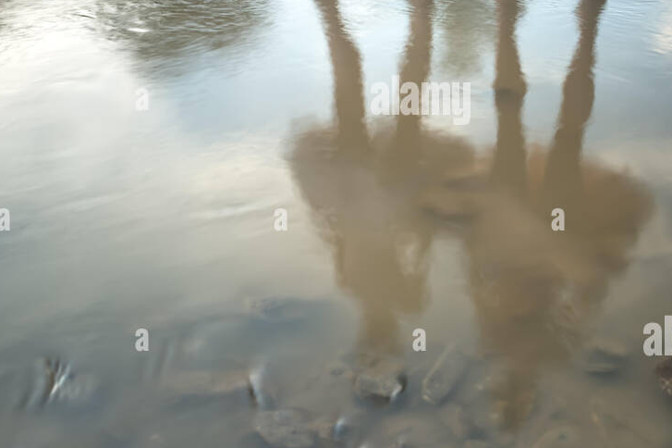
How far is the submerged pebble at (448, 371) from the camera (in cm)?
115.1
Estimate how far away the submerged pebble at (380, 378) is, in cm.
114.0
